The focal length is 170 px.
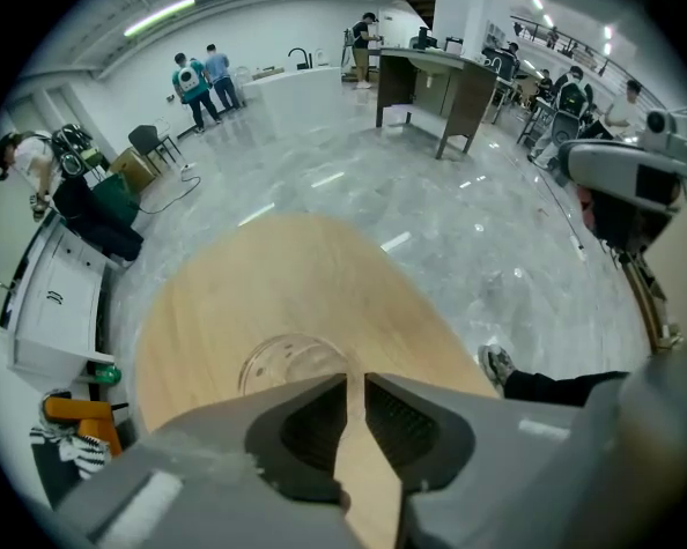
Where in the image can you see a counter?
[436,82]

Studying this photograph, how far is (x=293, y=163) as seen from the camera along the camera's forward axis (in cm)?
114.5

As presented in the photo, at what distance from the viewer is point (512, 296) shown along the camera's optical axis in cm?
62.0

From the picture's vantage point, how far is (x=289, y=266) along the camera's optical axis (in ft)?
0.77

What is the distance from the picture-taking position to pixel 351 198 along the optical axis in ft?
3.03

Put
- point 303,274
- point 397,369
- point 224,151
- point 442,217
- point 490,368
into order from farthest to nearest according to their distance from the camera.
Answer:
1. point 224,151
2. point 442,217
3. point 490,368
4. point 303,274
5. point 397,369

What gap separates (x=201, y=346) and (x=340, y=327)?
0.632ft

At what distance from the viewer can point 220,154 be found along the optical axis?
4.770 ft

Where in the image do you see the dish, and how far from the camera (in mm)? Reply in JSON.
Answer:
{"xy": [289, 360], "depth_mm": 182}

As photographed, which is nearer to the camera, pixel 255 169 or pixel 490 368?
pixel 490 368

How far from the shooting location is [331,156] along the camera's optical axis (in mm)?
1146

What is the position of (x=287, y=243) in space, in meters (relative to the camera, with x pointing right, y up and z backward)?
(-0.083, 0.046, -0.251)

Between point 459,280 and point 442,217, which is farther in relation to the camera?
point 442,217

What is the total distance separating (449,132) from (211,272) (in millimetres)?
1500

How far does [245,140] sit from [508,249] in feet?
8.18

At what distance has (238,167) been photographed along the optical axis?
1.23m

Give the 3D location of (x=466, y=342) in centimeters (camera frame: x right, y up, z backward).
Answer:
(48.4, -26.6, -56.5)

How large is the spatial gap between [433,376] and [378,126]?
1978 mm

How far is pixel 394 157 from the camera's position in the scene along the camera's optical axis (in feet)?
3.62
